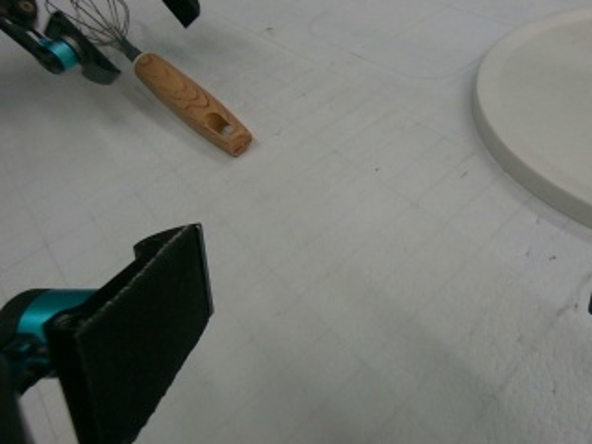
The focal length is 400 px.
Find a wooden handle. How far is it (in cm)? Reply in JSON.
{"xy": [178, 91], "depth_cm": 24.5}
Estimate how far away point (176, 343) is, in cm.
7.9
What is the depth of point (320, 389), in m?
0.142
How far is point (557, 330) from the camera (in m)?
0.148
